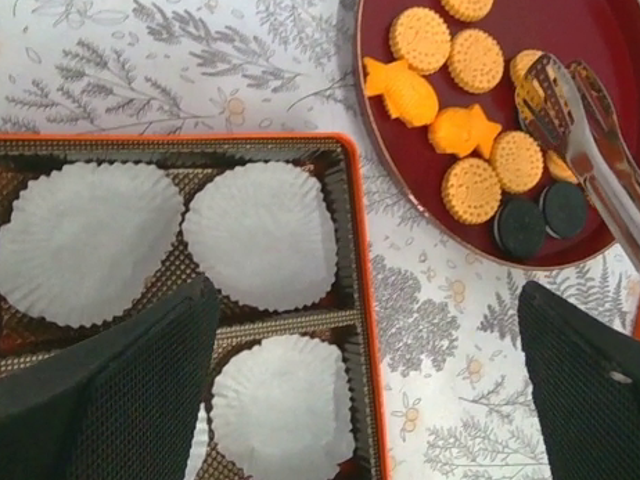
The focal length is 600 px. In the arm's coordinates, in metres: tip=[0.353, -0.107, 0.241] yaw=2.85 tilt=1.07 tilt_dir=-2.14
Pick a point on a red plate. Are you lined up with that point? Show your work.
Red plate: pixel (564, 11)
Going straight down, the gripper lands at: (194, 292)
Error right in the picture ≈ 0.297 m
Error up in the picture ≈ 0.243 m
Picture right, in the arm's axes = (cos(yaw), sin(yaw)) = (cos(2.85), sin(2.85)) = (-0.958, 0.287)
Picture up, in the arm's axes = (-sin(yaw), cos(yaw)) = (-0.287, -0.958)
Move = error right * picture right + error up * picture up = 0.297 * (-0.958, 0.287) + 0.243 * (-0.287, -0.958) = (-0.354, -0.148) m
Target = tip + move = (0.353, -0.107) + (-0.354, -0.148) = (-0.001, -0.255) m
Distance to move = sqrt((-0.354)^2 + (-0.148)^2) = 0.384 m
Lined up (within 0.02 m)? 0.384 >= 0.02, so no
